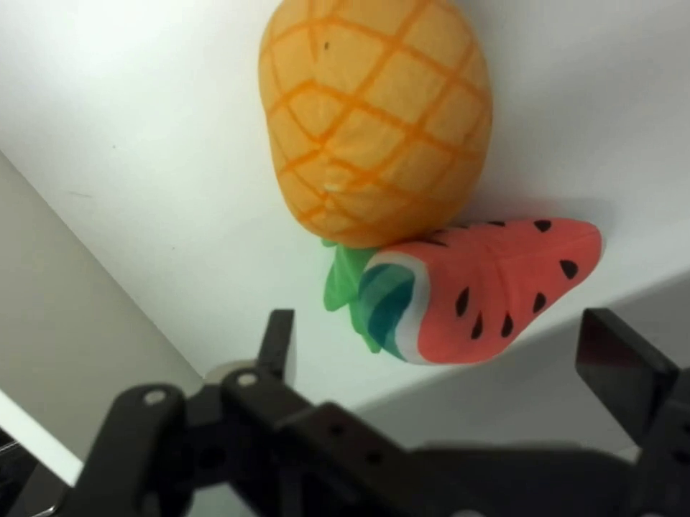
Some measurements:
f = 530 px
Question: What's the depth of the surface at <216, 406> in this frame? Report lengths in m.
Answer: The surface at <216, 406> appears at a camera distance of 0.112 metres.

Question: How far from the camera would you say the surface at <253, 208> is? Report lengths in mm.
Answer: The surface at <253, 208> appears at a camera distance of 249 millimetres.

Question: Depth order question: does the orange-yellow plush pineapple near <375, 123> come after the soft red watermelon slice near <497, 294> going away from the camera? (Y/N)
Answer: N.

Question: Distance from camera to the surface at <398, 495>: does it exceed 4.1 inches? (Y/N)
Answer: N.

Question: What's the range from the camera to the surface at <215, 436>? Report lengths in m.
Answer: The surface at <215, 436> has a depth from the camera of 0.112 metres.

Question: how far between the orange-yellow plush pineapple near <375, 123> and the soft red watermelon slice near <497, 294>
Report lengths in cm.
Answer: The distance separating the orange-yellow plush pineapple near <375, 123> and the soft red watermelon slice near <497, 294> is roughly 8.3 centimetres.

